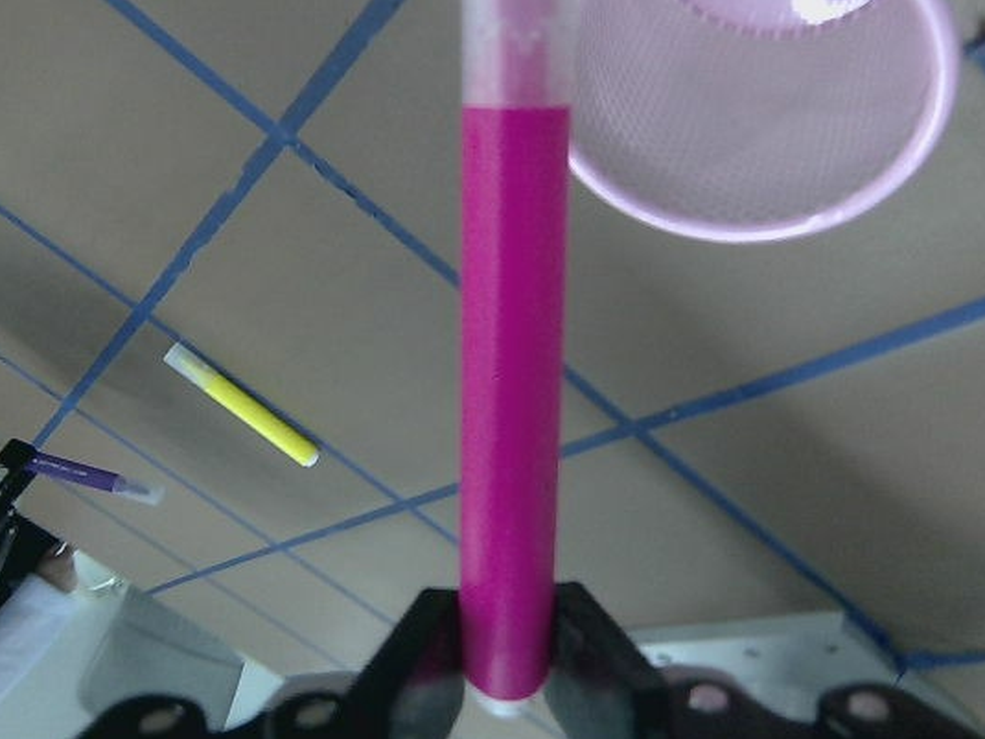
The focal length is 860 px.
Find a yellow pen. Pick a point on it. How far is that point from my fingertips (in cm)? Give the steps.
Where the fingertips would meet: at (499, 629), depth ≈ 16.0 cm
Yellow pen: at (181, 358), depth ≈ 60.1 cm
Forward = object depth - fingertip depth = 60.1 - 16.0 = 44.1 cm
Right of the fingertips ≈ -19.1 cm
Down from the fingertips ≈ -3.1 cm
Total distance = sqrt(forward^2 + right^2 + down^2) = sqrt(44.1^2 + (-19.1)^2 + (-3.1)^2) = 48.2 cm
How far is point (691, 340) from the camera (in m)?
0.397
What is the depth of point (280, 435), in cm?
62.3
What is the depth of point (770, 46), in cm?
26.2
